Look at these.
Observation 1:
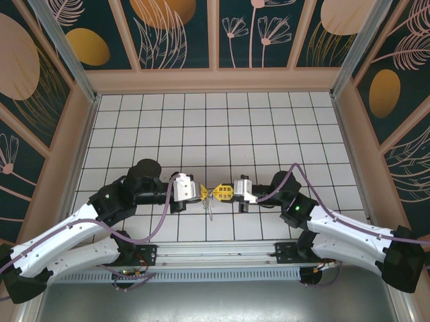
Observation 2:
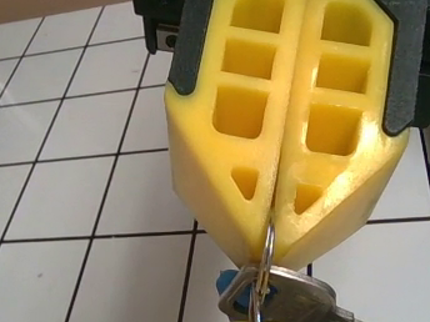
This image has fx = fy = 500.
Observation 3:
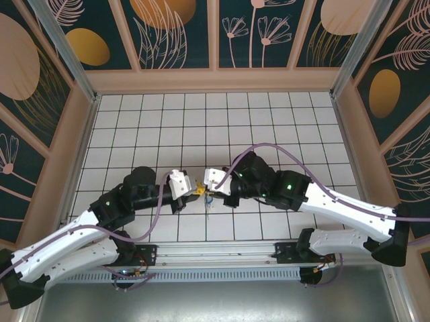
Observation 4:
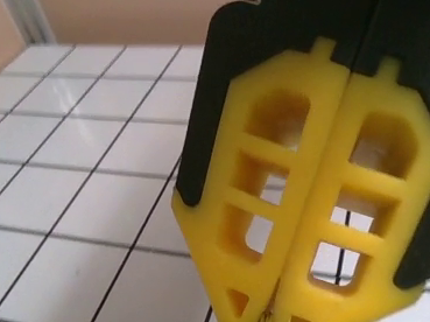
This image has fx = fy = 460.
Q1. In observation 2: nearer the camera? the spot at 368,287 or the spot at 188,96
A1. spot at 188,96

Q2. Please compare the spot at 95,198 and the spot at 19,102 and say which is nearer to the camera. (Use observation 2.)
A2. spot at 95,198

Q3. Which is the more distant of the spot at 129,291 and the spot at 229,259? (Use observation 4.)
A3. spot at 129,291

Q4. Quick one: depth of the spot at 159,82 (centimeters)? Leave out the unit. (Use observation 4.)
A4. 68.6

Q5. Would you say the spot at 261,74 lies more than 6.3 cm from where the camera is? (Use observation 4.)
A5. yes

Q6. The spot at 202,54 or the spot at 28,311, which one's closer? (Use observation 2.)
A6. spot at 202,54

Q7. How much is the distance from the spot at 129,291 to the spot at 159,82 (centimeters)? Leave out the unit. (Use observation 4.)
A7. 35.7

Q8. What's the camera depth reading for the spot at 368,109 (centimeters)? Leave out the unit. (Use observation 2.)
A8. 9.9

